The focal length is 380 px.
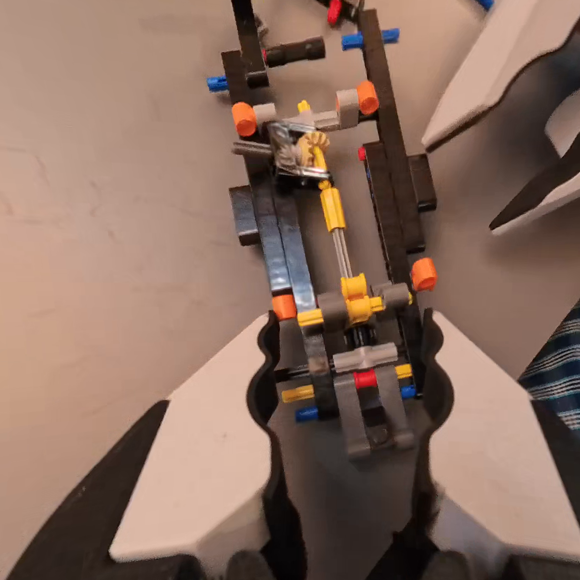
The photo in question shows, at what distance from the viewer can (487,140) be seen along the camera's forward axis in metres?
0.204

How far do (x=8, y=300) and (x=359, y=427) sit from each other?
132 millimetres

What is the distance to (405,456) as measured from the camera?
0.160 m

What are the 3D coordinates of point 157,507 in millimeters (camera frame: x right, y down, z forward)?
(-23, 39, 66)

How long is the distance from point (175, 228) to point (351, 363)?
0.292ft

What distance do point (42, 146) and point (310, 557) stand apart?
189mm

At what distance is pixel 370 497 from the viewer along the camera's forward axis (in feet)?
0.504

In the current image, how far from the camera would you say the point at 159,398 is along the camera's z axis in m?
0.153

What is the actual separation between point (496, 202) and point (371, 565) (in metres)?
0.189

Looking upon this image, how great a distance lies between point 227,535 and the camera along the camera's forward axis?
61 millimetres

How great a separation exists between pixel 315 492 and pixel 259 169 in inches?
5.16

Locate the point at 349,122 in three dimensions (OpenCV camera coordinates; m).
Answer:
(0.026, -0.064, 0.163)

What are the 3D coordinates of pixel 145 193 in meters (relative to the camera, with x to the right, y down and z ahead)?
(-0.054, -0.035, 0.170)

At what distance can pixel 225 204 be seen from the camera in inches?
6.87

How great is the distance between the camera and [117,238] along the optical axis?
0.541 ft

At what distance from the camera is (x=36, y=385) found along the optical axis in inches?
5.84

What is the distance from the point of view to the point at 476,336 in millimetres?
179
